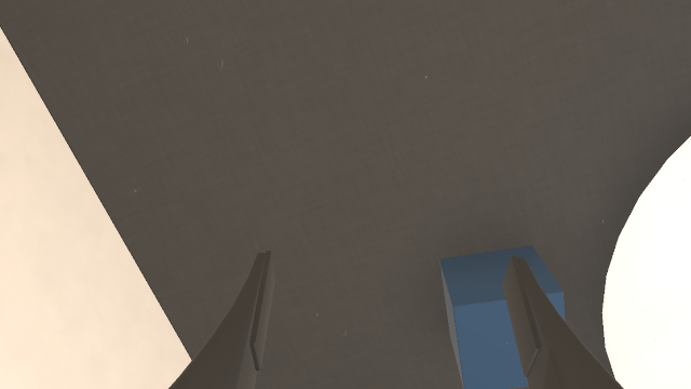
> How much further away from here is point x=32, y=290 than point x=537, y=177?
41.7 cm
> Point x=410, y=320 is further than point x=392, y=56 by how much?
5.0 cm
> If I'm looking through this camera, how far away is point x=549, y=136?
27.7 cm
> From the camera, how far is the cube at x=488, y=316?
25.5 cm
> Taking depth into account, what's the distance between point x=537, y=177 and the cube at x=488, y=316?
8.0 cm
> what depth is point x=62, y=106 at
28.2 cm
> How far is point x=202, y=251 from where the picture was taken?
30.7 cm
